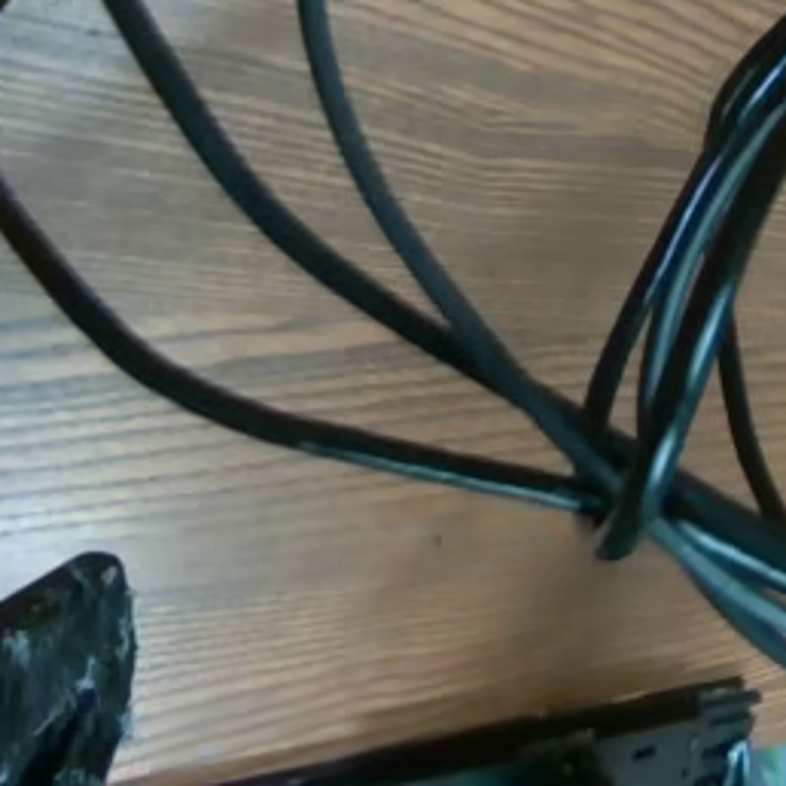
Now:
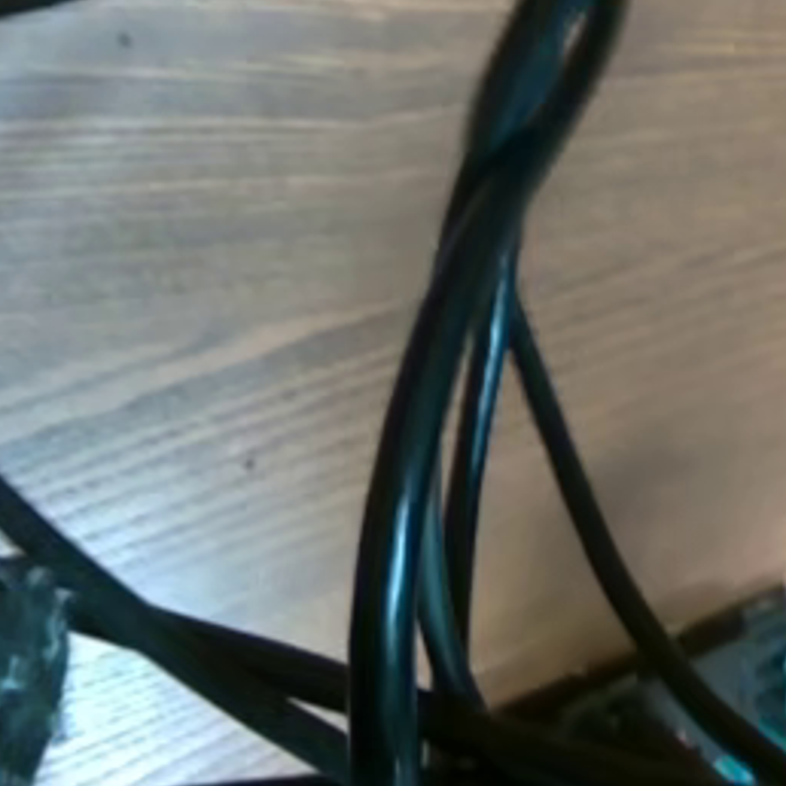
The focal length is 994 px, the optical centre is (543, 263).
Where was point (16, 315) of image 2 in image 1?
[148, 260]
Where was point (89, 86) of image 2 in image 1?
[266, 72]
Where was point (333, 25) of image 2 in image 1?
[482, 67]
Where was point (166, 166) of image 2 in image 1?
[309, 157]
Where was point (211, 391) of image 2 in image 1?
[292, 370]
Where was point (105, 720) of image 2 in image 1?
hidden
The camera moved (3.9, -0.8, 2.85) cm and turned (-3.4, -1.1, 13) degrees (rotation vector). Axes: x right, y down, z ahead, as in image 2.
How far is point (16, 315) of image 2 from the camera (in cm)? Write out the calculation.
Match in image 1: (148, 260)
Lens distortion: small
With the camera's turn undone = (148, 260) rotated by (3.4, 1.1, -13) degrees = (173, 288)
Disparity in x = 173 - 16 = 157 px
Pixels from centre = 173 - 543 = -370 px
Depth = (focal length * move right - pixels from centre * move ahead) / disparity = (994 * 3.9 - (-370) * 2.85) / 157 = (3876.6 - (-1054.5)) / 157 = 4931.1 / 157 = 31.4 cm
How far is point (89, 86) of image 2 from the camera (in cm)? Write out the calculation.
Match in image 1: (266, 72)
Lens distortion: small
With the camera's turn undone = (266, 72) rotated by (3.4, 1.1, -13) degrees = (241, 78)
Disparity in x = 241 - 89 = 152 px
Pixels from centre = 241 - 543 = -302 px
Depth = (focal length * move right - pixels from centre * move ahead) / disparity = (994 * 3.9 - (-302) * 2.85) / 152 = (3876.6 - (-860.7)) / 152 = 4737.3 / 152 = 31.2 cm
